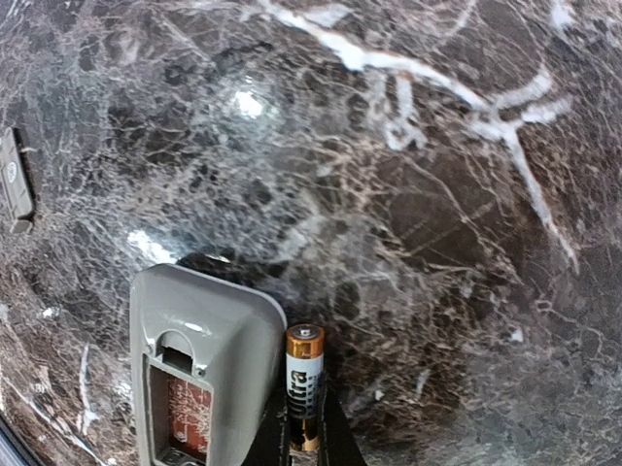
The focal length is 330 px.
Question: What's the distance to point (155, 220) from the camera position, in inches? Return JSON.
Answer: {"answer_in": 4.1}

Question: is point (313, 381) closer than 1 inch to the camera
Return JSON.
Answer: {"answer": false}

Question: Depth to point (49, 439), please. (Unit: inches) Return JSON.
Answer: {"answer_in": 6.1}

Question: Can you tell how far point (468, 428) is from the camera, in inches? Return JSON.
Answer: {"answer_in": 3.3}

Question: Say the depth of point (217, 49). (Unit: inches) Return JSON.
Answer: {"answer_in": 3.7}

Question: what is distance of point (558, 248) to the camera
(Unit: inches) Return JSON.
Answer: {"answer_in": 2.9}

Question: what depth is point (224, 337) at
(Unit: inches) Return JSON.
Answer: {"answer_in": 3.1}

